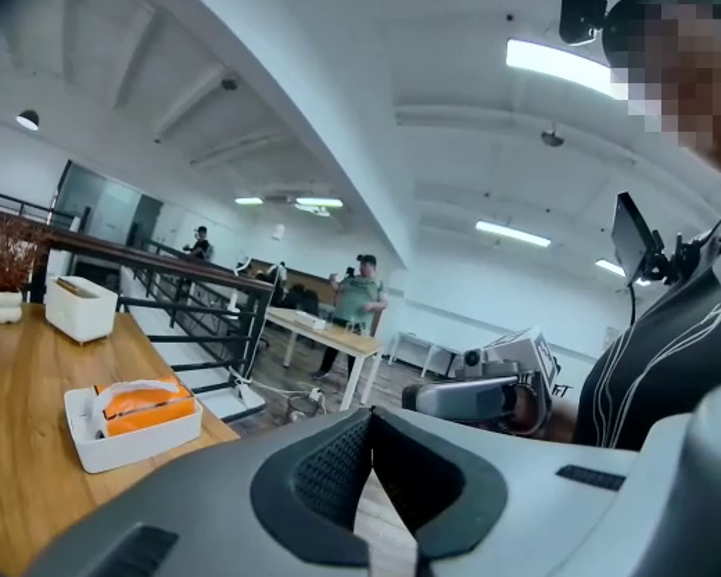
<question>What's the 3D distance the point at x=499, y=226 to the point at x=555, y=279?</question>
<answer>2697 millimeters</answer>
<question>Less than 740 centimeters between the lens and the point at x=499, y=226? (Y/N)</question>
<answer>Y</answer>
